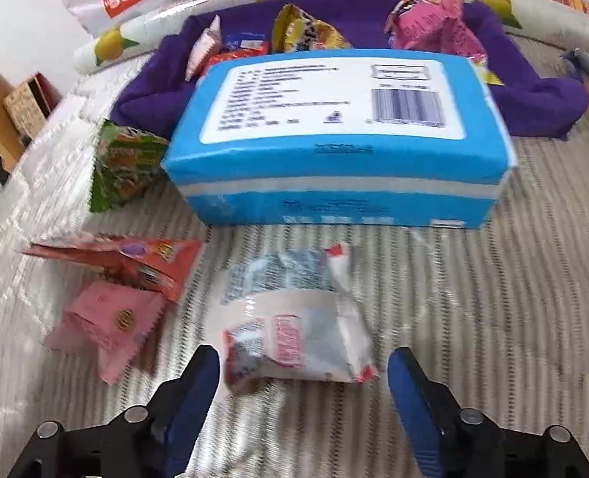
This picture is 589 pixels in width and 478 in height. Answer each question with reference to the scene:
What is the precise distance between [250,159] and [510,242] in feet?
0.460

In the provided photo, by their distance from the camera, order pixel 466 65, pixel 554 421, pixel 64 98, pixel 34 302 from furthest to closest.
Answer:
pixel 64 98 → pixel 34 302 → pixel 466 65 → pixel 554 421

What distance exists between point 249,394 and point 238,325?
3.6 centimetres

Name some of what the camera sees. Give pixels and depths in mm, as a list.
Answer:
- white packet [298,327]: 120 mm
- pink packets [114,300]: 145 mm

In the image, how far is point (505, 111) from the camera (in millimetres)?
169

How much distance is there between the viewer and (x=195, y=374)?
89 mm

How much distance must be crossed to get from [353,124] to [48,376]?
229 mm

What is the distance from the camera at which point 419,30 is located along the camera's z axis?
177 millimetres

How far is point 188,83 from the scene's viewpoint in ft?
0.892

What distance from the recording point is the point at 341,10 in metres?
0.290

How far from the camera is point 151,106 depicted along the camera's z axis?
0.677ft

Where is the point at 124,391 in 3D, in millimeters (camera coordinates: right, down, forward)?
(-92, 78, 140)

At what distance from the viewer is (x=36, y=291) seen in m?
0.187

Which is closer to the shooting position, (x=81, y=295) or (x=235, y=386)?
(x=235, y=386)

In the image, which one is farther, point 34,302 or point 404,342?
point 34,302

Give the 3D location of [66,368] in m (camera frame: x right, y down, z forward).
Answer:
(-0.144, 0.076, 0.152)

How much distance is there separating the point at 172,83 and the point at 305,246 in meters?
0.216

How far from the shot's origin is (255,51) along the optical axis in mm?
247
